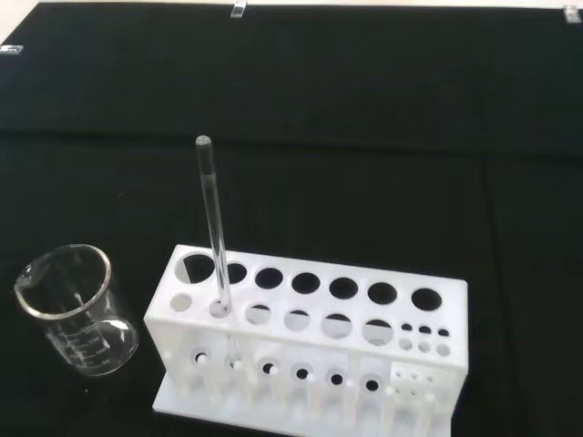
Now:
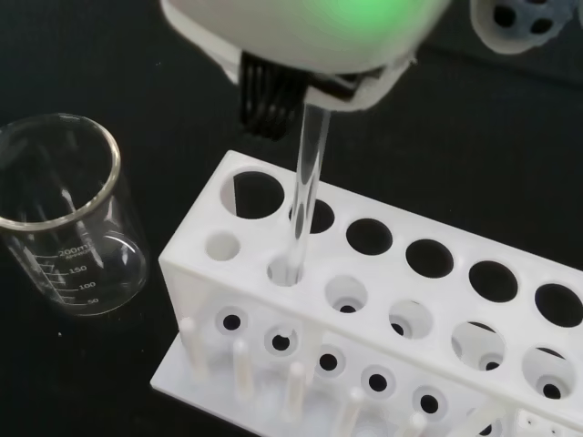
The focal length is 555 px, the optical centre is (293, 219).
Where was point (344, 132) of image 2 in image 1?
[259, 215]
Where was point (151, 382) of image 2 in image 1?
[153, 407]
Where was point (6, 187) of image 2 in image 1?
[39, 297]
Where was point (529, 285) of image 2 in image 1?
[364, 286]
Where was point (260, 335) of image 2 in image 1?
[220, 361]
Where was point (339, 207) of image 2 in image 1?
[248, 265]
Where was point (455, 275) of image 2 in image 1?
[320, 289]
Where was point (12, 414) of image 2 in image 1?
out of view
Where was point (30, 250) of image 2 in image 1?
[62, 332]
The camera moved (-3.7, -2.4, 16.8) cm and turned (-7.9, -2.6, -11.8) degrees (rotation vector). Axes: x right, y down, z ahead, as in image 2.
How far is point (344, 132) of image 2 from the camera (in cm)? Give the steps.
In image 1: (259, 215)
Lens distortion: small
Without the rotation = (259, 215) rotated by (7.9, 2.6, 11.8) degrees = (293, 134)
Parallax in x = 293 - 344 = -51 px
Pixels from centre = 293 - 293 = 0 px
Depth = (focal length · move right - pixels from centre · move ahead) / parallax = (555 · (-3.7) - 0 · 16.8) / (-51) = (-2053.5 - 0) / (-51) = -2053.5 / (-51) = 40.3 cm
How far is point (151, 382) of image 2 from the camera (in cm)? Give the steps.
In image 1: (153, 407)
Lens distortion: small
Without the rotation = (153, 407) rotated by (7.9, 2.6, 11.8) degrees = (157, 296)
Parallax in y = 296 - 382 = -86 px
Pixels from centre = 296 - 219 = 77 px
Depth = (focal length · move down - pixels from centre · move ahead) / parallax = (555 · (-2.4) - 77 · 16.8) / (-86) = (-1332 - 1293.6) / (-86) = -2625.6 / (-86) = 30.5 cm
